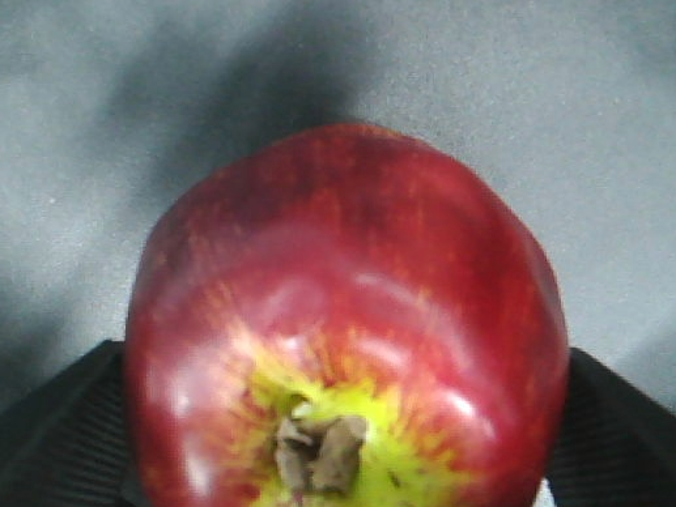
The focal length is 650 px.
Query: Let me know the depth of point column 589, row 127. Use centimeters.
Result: I'd estimate 14.8 cm.
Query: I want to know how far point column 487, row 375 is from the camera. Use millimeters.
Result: Depth: 90 mm.
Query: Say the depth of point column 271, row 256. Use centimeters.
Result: Point column 271, row 256 sits about 9.3 cm away.
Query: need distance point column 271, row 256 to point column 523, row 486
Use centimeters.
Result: Around 4.8 cm, point to point.
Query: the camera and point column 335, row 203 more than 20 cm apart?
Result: Nope
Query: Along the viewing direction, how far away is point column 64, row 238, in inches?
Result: Somewhere near 6.3 in.
